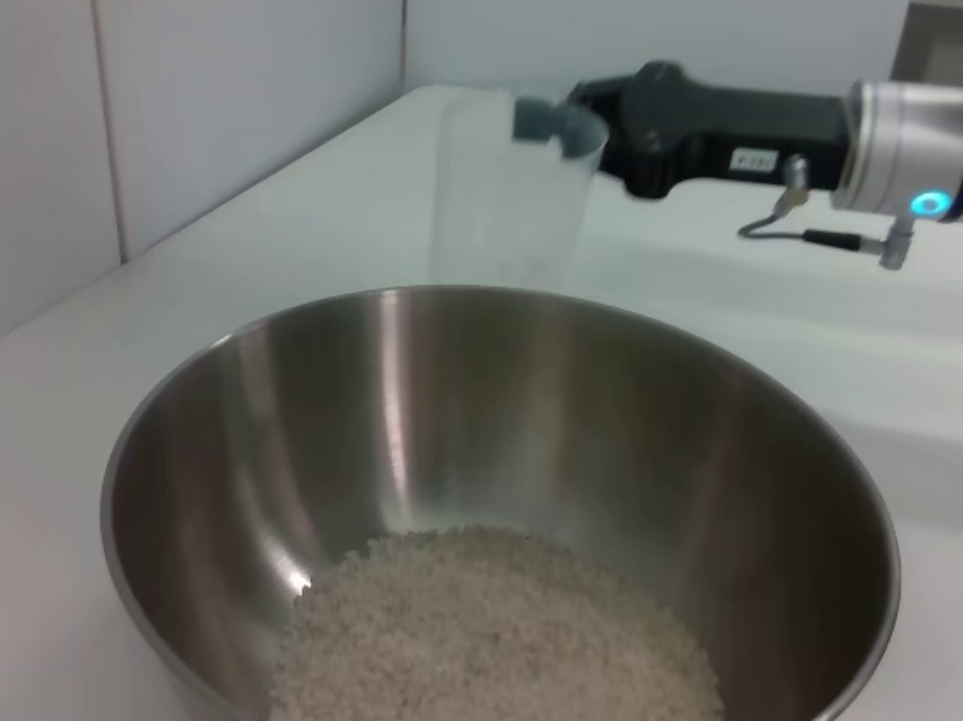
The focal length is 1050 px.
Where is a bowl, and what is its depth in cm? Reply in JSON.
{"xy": [756, 464], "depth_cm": 34.4}
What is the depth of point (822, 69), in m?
0.807
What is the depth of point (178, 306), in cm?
55.6
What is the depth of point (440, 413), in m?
0.405
